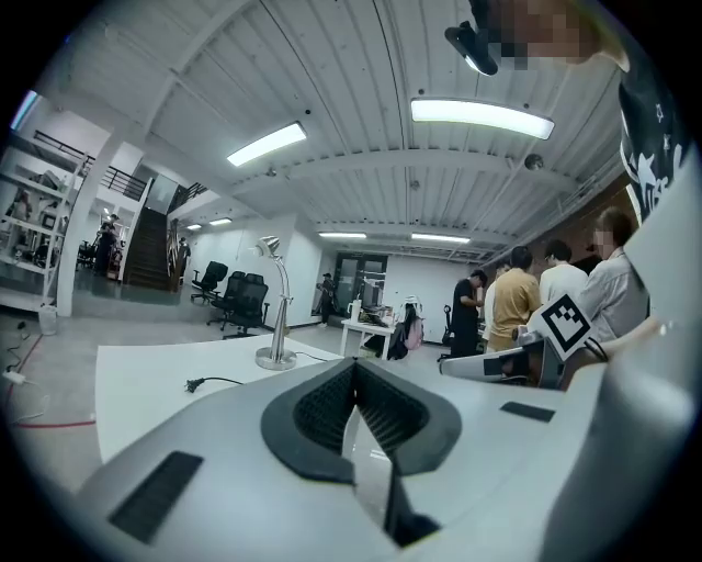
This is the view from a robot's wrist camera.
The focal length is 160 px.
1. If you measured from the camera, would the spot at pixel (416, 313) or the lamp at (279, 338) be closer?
The lamp at (279, 338).
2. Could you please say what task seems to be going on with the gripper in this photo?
The gripper seems to be holding or picking up a thin, pale, flat object over a white table.
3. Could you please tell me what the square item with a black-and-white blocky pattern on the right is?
A fiducial marker tag
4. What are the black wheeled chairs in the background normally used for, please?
Sitting at a desk
